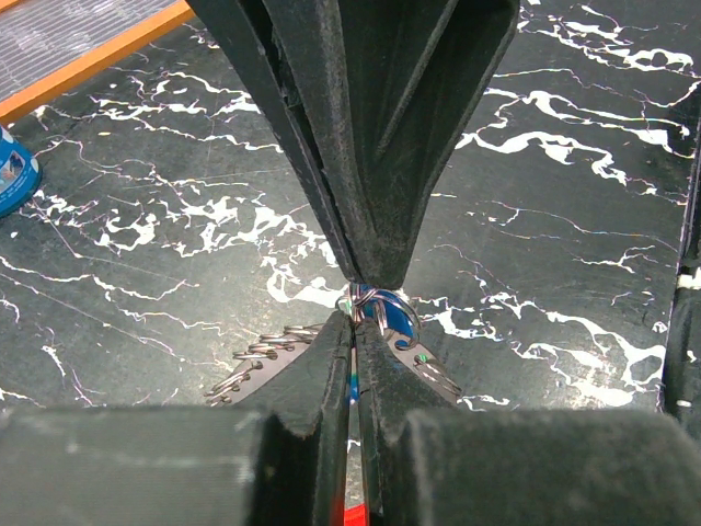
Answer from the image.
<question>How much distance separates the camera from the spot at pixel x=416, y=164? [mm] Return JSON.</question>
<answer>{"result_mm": 122}</answer>
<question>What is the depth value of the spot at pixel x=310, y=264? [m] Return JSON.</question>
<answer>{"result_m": 0.289}</answer>
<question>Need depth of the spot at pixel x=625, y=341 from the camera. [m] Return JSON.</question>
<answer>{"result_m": 0.238}</answer>
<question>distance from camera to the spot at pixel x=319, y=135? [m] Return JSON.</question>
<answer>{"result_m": 0.102}</answer>
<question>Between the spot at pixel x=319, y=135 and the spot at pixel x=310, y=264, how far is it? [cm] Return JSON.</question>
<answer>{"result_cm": 19.0}</answer>
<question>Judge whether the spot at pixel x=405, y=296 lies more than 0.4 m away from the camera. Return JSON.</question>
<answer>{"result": false}</answer>
